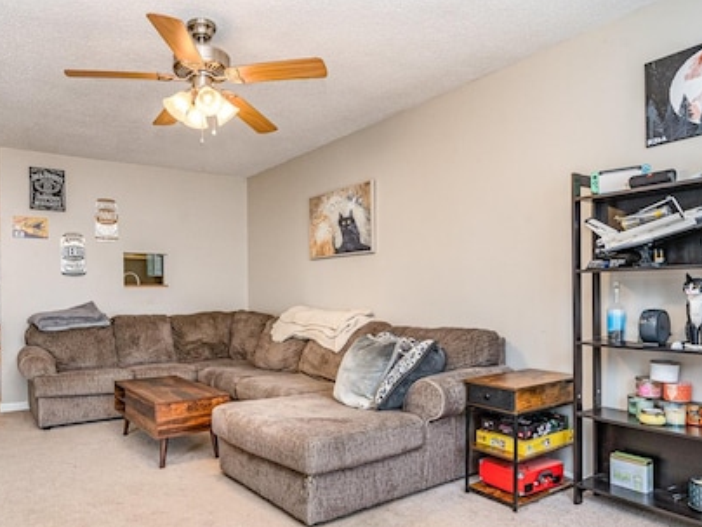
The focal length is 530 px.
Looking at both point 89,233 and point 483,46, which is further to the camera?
point 89,233

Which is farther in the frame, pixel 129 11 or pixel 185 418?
pixel 185 418

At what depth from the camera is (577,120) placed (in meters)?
3.10

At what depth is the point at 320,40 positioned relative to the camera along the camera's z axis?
9.47 feet

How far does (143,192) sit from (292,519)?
13.2 feet

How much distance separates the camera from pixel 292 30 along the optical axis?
9.01 ft

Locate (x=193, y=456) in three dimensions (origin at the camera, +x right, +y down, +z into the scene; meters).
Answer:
(-1.03, 1.27, 3.31)

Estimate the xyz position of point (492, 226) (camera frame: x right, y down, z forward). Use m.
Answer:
(0.87, -0.22, 3.49)

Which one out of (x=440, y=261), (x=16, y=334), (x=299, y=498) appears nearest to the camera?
(x=299, y=498)

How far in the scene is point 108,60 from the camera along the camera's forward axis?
2.91 meters

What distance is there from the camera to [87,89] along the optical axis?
335 cm

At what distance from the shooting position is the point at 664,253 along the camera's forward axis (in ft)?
8.87

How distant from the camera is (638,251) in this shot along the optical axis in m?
2.71

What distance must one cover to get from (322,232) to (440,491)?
2633 millimetres

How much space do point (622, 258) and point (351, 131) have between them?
2.47 metres

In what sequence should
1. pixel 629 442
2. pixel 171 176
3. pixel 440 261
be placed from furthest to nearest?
pixel 171 176 → pixel 440 261 → pixel 629 442

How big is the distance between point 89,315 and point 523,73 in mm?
4004

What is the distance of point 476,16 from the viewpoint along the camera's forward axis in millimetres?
2759

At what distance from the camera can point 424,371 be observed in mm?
3010

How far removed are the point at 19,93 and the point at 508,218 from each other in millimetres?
3271

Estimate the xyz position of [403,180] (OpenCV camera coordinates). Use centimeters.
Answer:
(38, -62, 410)

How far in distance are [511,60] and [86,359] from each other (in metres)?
4.04

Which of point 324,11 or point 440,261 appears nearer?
point 324,11
